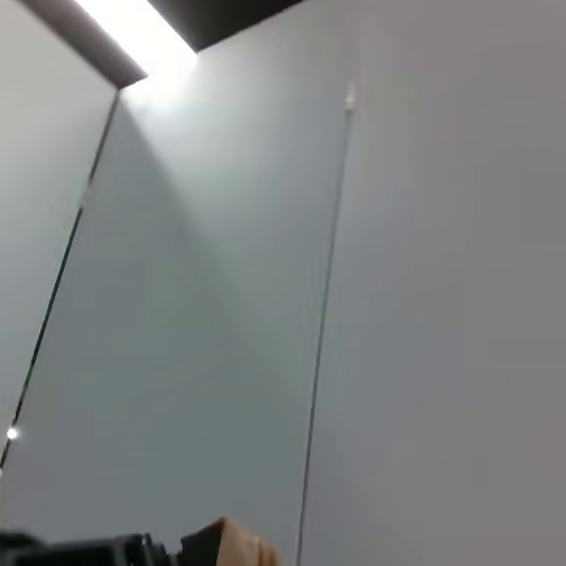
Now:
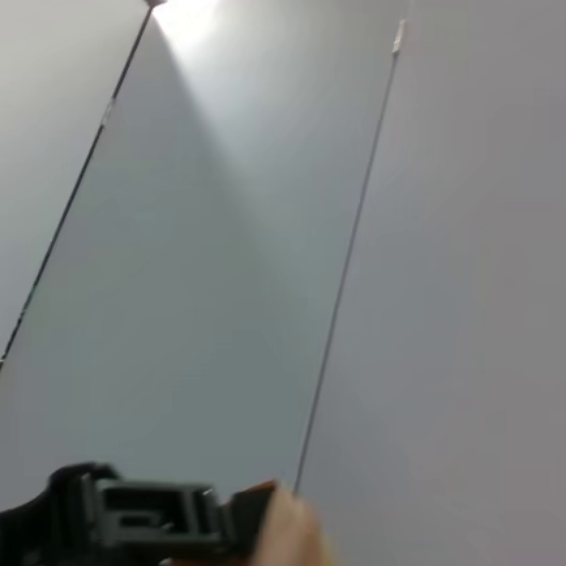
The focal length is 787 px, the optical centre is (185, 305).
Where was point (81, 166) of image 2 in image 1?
[65, 246]
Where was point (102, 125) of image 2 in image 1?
[81, 208]
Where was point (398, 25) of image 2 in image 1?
[348, 83]
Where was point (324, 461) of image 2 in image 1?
[314, 519]
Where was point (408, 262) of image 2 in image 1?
[378, 313]
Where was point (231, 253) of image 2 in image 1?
[211, 319]
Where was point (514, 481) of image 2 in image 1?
[497, 524]
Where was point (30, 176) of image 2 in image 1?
[16, 263]
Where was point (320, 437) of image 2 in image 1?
[309, 496]
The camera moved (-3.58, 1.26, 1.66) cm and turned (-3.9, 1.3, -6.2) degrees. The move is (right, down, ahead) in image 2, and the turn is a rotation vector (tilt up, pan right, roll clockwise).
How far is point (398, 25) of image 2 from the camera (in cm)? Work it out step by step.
Match in image 1: (348, 83)
Lens distortion: small
Without the rotation = (348, 83) rotated by (3.9, -1.3, 6.2) degrees = (359, 44)
Disparity in x = 359 - 398 = -39 px
Pixels from centre = 359 - 185 = 174 px
Depth = (focal length × move right - pixels from centre × move ahead) / disparity = (787 × (-3.58) - 174 × 1.66) / (-39) = (-2817.46 - 288.84) / (-39) = -3106.3 / (-39) = 79.6 cm
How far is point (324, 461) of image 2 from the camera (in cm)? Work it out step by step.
Match in image 1: (314, 519)
Lens distortion: small
Without the rotation = (314, 519) rotated by (3.9, -1.3, 6.2) degrees = (273, 473)
Disparity in x = 273 - 324 = -51 px
Pixels from centre = 273 - 185 = 88 px
Depth = (focal length × move right - pixels from centre × move ahead) / disparity = (787 × (-3.58) - 88 × 1.66) / (-51) = (-2817.46 - 146.08) / (-51) = -2963.54 / (-51) = 58.1 cm
